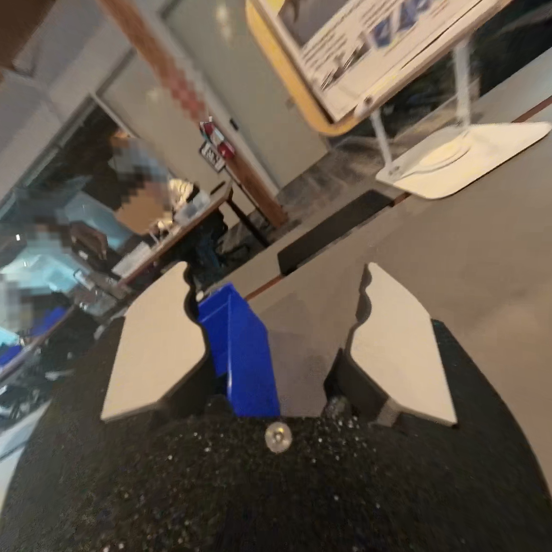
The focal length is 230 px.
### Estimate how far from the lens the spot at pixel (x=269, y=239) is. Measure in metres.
The depth of the spot at pixel (x=269, y=239) is 2.58 metres.

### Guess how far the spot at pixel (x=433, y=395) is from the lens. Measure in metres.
The picture puts the spot at pixel (x=433, y=395) at a depth of 0.06 metres.

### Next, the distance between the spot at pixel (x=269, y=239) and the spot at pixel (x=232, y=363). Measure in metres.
distance from the spot at pixel (x=269, y=239) to the spot at pixel (x=232, y=363) is roughly 2.41 metres

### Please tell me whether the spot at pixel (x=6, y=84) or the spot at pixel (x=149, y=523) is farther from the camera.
In this photo, of the spot at pixel (x=6, y=84) and the spot at pixel (x=149, y=523), the more distant one is the spot at pixel (x=6, y=84).

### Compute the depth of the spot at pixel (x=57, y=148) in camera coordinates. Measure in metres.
In camera coordinates, the spot at pixel (x=57, y=148) has a depth of 3.26 metres.

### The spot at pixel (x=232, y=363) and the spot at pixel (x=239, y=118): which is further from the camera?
Between the spot at pixel (x=232, y=363) and the spot at pixel (x=239, y=118), the more distant from the lens is the spot at pixel (x=239, y=118).

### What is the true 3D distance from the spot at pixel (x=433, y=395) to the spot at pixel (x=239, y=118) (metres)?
The distance from the spot at pixel (x=433, y=395) to the spot at pixel (x=239, y=118) is 3.89 metres.

